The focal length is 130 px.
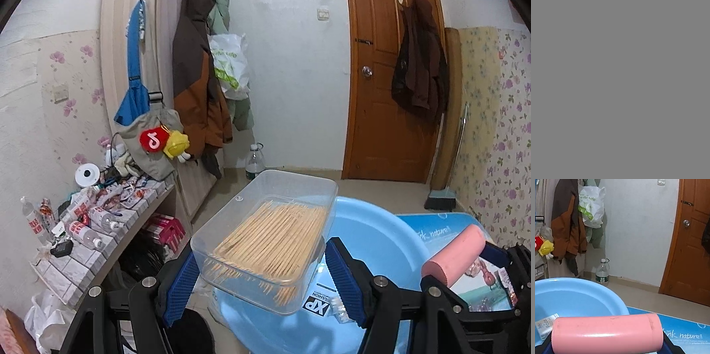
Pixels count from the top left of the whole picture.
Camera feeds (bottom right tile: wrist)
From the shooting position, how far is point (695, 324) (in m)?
0.331

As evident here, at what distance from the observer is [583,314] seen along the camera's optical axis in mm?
269

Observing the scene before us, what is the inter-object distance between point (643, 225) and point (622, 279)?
26.97 inches

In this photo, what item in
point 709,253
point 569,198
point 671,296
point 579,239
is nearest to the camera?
point 569,198

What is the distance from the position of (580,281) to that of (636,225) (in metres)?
1.225

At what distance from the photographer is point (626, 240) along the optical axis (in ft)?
4.795

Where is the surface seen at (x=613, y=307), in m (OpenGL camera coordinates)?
(-0.016, -0.072, -0.228)

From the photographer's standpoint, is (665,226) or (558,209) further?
(665,226)

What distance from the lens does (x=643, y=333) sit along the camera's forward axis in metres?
0.084

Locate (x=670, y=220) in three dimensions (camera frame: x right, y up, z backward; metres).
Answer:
(0.502, 0.500, -1.283)

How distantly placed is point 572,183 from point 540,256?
0.582m

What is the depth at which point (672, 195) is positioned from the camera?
3.888 feet

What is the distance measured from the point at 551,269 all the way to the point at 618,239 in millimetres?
789

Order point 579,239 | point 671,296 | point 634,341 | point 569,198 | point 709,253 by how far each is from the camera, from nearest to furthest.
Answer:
point 634,341, point 569,198, point 579,239, point 709,253, point 671,296

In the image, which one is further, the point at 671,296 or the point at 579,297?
the point at 671,296

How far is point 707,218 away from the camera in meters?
1.155

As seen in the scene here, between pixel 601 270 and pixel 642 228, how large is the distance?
0.654 m

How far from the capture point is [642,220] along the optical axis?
4.439ft

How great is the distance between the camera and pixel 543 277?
2.989ft

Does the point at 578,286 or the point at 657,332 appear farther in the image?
the point at 578,286

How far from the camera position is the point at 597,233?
1223 mm

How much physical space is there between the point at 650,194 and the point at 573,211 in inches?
32.83

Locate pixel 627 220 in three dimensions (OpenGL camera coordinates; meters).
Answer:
(0.060, 0.507, -1.384)
